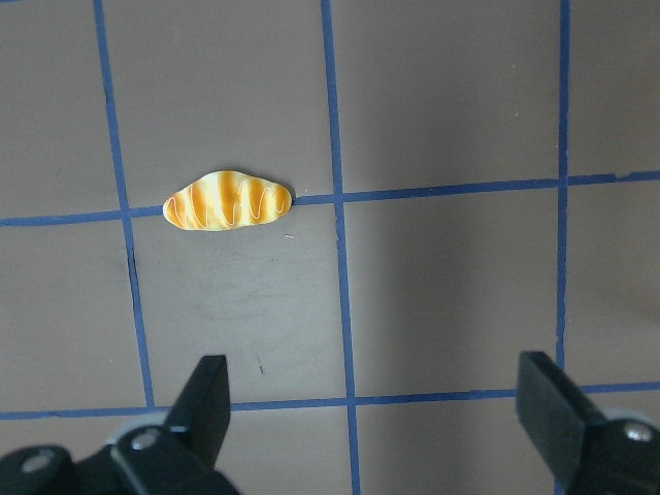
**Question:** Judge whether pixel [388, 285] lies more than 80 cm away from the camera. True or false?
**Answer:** False

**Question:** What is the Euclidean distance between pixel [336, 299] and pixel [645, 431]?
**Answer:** About 45.3 cm

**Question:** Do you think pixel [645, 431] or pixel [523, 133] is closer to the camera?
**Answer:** Pixel [645, 431]

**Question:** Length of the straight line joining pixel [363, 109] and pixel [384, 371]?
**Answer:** About 29.4 cm

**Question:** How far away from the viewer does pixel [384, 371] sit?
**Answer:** About 55.6 cm

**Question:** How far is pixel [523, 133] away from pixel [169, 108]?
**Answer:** About 37.5 cm

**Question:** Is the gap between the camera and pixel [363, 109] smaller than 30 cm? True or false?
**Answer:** False

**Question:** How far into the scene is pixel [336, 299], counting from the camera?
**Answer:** About 54.4 cm

